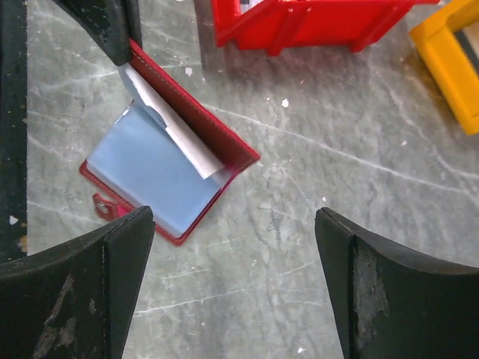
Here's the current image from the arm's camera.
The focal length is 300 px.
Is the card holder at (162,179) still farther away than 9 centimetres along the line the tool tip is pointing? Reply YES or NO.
NO
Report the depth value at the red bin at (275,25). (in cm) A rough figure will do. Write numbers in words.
twenty-four centimetres
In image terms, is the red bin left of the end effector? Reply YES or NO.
NO
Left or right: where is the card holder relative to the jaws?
left
